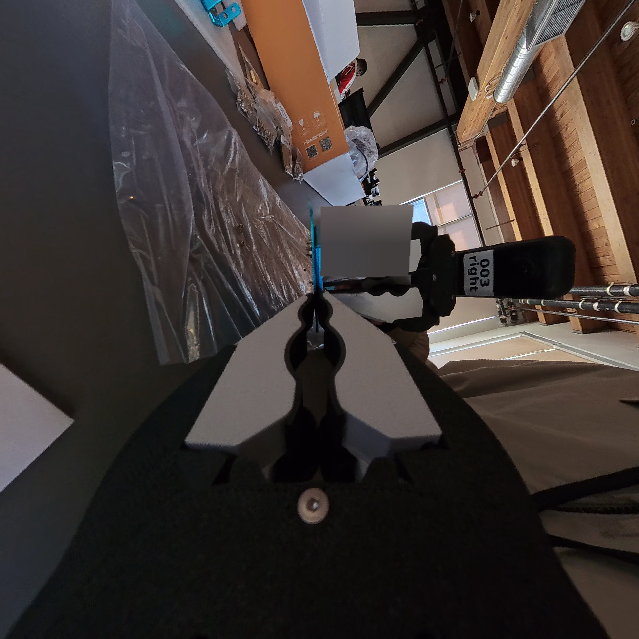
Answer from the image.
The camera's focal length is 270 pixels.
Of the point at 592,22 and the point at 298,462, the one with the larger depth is the point at 592,22.
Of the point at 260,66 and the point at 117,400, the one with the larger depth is the point at 260,66.
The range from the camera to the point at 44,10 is eleven centimetres.
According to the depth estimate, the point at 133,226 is twelve centimetres from the camera.
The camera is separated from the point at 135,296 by eleven centimetres.
